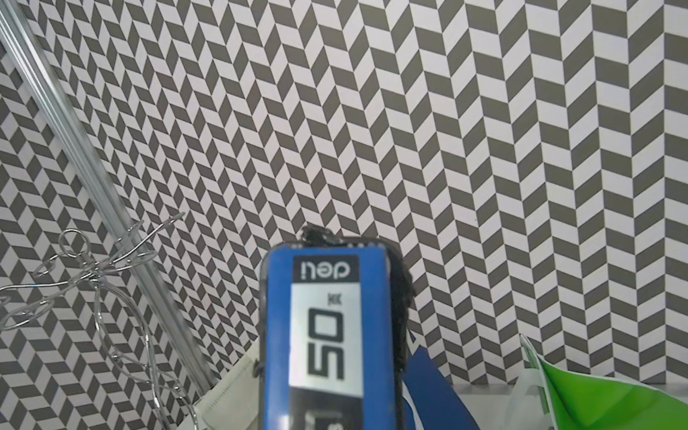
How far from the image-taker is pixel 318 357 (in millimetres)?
69

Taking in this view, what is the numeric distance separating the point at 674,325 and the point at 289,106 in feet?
1.55

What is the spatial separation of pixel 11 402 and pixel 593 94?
0.79m

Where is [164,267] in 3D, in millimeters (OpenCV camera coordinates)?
(-329, 92, 697)

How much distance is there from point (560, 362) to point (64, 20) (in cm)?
79.2

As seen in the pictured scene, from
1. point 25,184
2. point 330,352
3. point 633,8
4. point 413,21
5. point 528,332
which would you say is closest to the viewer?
point 330,352

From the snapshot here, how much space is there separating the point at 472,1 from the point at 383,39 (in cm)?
8.6

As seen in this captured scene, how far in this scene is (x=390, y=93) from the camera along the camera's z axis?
1.526 feet

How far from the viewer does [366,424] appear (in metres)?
0.07

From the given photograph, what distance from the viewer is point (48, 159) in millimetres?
617

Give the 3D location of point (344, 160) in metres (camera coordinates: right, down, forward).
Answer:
(-0.001, -0.059, 0.508)

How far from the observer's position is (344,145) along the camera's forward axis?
502mm

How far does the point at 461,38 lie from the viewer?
42.7 centimetres

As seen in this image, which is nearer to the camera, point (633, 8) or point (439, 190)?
point (633, 8)

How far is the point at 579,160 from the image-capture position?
0.43m

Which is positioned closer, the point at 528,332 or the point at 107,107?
the point at 528,332

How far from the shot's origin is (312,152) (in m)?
0.52

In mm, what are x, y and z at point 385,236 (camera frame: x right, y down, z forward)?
(51, 29, 522)

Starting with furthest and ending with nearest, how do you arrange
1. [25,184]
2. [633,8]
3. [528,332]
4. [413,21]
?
[25,184] → [528,332] → [413,21] → [633,8]

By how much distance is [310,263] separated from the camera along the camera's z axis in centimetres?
7.7

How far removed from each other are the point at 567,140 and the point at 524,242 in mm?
106

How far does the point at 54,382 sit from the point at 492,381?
65.0 centimetres
